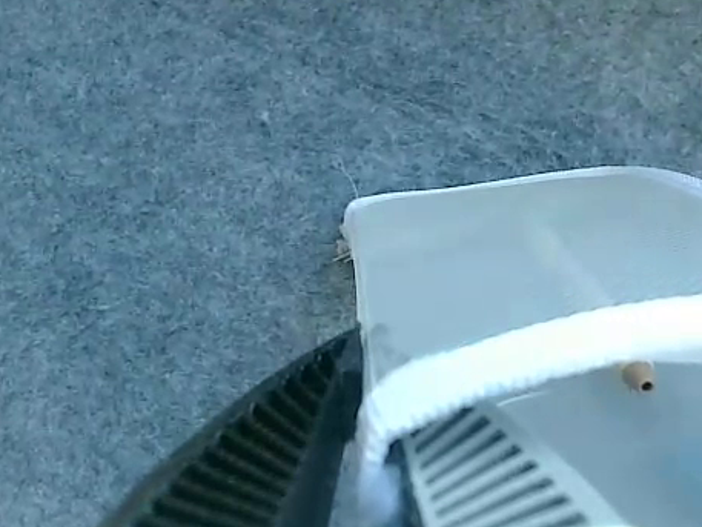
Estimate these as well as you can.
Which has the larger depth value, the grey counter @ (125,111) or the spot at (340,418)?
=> the grey counter @ (125,111)
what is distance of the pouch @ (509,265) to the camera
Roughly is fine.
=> 24 cm
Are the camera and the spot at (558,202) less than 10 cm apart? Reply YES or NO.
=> NO
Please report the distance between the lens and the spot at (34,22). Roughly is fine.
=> 26 cm
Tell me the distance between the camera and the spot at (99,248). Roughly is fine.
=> 25 cm
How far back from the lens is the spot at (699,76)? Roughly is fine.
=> 25 cm
